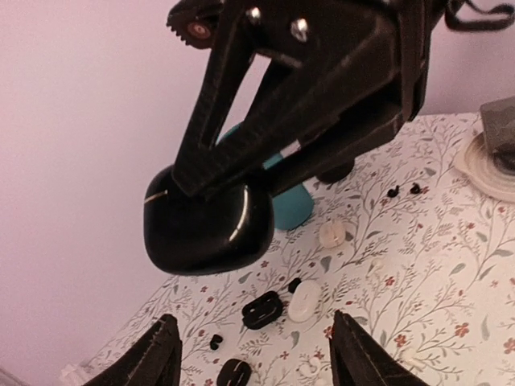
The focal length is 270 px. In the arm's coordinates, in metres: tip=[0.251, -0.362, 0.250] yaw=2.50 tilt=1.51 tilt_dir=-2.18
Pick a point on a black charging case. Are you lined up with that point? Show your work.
Black charging case: pixel (205, 229)
Going straight down, the gripper lands: below the picture
Error right in the picture ≈ 0.004 m
Error up in the picture ≈ 0.014 m
Picture right, in the arm's axes = (cos(yaw), sin(yaw)) = (cos(2.50), sin(2.50)) = (-0.801, 0.598)
Picture up, in the arm's axes = (-sin(yaw), cos(yaw)) = (-0.598, -0.801)
Move = error right × picture right + error up × picture up = 0.004 × (-0.801, 0.598) + 0.014 × (-0.598, -0.801) = (-0.012, -0.009) m
New position = tip + move = (0.251, -0.362) + (-0.012, -0.009) = (0.239, -0.371) m
Length of the move = √((-0.012)² + (-0.009)²) = 0.015 m
Lined up (within 0.02 m)? 0.015 < 0.02, so yes
